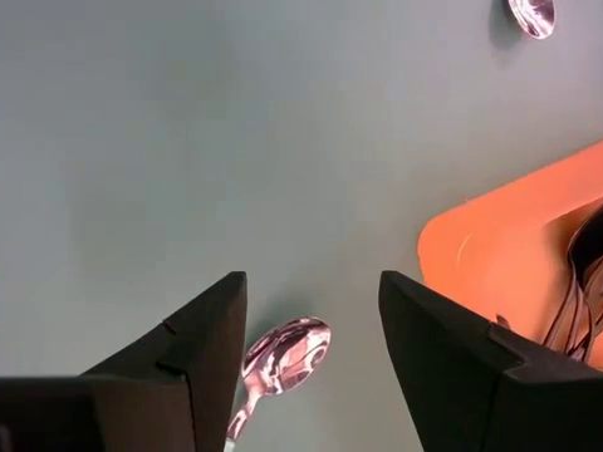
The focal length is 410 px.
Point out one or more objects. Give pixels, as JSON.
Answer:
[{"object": "orange tray", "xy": [488, 251]}]

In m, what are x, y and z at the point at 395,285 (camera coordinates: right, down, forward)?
(0.022, 0.014, 0.099)

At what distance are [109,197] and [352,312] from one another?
145 millimetres

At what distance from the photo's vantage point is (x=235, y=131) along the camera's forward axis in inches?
7.86

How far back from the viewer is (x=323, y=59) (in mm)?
207

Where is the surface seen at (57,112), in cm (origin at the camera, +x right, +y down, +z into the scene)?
(-10.7, -5.0, 17.3)

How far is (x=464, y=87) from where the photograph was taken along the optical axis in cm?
23.5

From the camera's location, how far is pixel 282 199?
21.4 cm

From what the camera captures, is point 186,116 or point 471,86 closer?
point 186,116

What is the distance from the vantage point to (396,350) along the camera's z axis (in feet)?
0.32

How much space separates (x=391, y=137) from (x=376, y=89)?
27 mm

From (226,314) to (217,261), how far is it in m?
0.13

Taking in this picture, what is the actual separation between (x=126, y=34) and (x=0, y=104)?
2.39 inches

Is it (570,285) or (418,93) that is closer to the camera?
(418,93)

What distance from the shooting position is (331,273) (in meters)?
0.23

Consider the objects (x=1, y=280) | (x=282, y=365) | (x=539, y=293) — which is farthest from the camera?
(x=539, y=293)

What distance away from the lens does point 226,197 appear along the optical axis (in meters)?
0.20

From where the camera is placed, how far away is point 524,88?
0.815 ft
